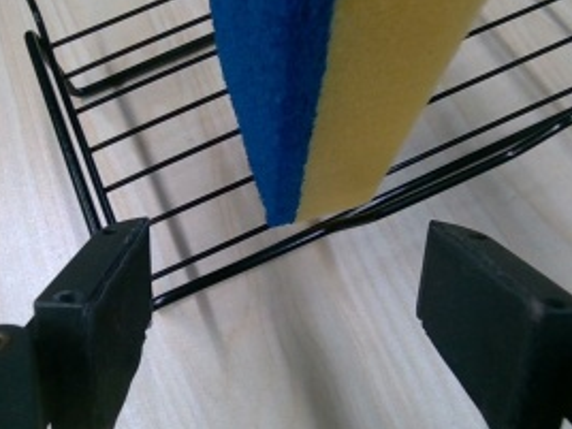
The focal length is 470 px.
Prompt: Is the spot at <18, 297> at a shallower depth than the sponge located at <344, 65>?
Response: nope

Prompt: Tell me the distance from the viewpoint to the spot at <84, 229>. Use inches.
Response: Close to 7.3in.

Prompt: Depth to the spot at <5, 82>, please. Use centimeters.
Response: Around 21.3cm.

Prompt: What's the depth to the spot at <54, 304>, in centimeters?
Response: Maybe 6.4cm.

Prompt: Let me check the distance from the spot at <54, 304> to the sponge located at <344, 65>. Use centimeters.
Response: Just about 6.0cm.

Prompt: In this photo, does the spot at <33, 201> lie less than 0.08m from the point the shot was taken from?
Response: nope

